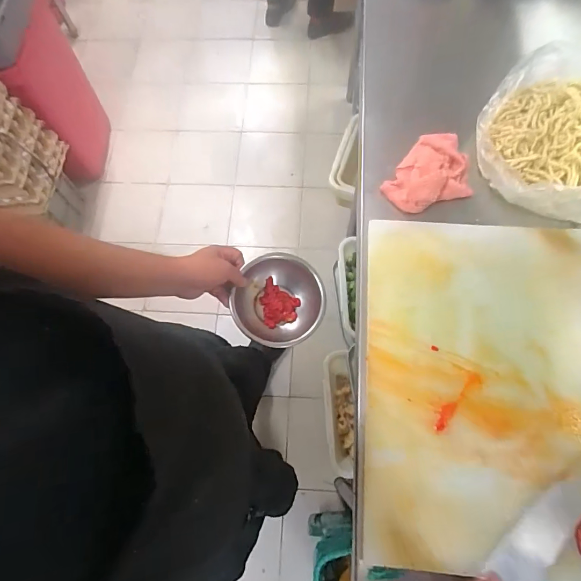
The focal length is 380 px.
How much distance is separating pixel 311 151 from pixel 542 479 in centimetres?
165.2

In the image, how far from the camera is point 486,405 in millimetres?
518

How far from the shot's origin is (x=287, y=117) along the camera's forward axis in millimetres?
1934

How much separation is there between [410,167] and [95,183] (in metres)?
1.628

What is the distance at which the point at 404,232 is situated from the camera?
24.29 inches

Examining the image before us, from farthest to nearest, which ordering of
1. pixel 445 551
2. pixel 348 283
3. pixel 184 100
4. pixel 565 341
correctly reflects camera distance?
pixel 184 100, pixel 348 283, pixel 565 341, pixel 445 551

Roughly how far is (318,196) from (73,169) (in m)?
1.137

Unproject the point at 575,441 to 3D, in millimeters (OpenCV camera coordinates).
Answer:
(378, 200, 491)

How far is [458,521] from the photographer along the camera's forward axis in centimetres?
45.3

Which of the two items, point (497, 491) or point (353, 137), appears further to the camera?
point (353, 137)

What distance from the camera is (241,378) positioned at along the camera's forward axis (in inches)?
33.05

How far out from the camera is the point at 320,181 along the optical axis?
5.714 feet

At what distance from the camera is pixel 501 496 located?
0.467m

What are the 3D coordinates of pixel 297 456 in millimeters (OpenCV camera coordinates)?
(24, 593, 1316)

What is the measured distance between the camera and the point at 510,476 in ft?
1.570

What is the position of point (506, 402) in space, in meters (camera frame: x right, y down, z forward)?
(0.299, 0.156, 0.515)

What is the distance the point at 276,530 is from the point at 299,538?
8.0 cm

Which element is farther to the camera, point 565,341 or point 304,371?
point 304,371

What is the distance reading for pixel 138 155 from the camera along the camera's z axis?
1863 millimetres

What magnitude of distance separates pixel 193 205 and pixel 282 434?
1115mm

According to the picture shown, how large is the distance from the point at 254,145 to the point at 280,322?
1.431 metres

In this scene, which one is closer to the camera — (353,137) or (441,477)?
(441,477)

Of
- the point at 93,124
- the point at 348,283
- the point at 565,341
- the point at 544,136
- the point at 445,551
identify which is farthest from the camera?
the point at 93,124
